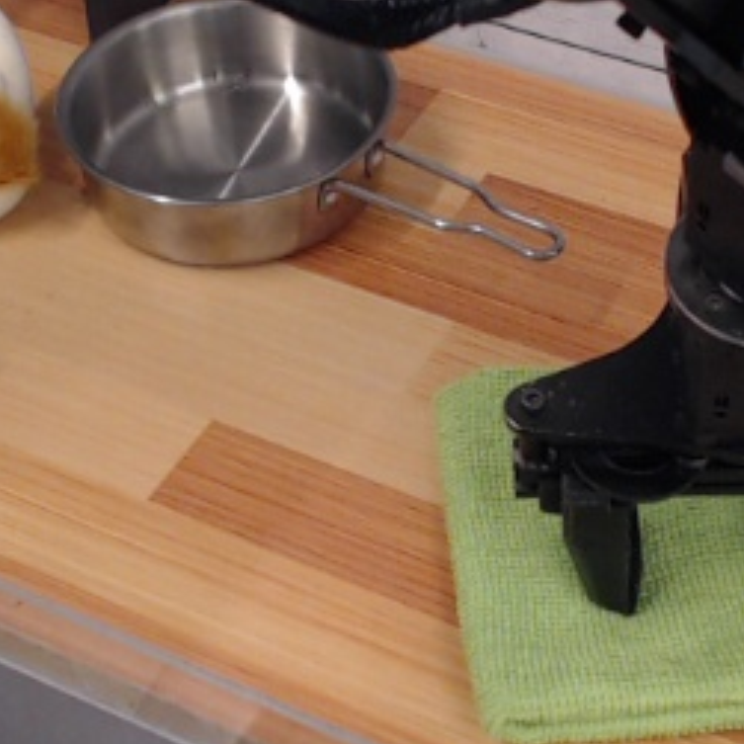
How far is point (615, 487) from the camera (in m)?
0.383
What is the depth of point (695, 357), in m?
0.353
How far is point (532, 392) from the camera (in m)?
0.381
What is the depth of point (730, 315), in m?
0.333
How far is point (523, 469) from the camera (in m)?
0.391
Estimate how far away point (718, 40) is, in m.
0.265
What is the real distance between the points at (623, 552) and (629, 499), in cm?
1.7
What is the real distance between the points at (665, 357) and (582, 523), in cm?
4.0
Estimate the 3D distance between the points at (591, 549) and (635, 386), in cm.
4.0
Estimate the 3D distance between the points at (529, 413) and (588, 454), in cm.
1.7
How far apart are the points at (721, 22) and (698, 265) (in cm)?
8.3
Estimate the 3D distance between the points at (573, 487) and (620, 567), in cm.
2.9
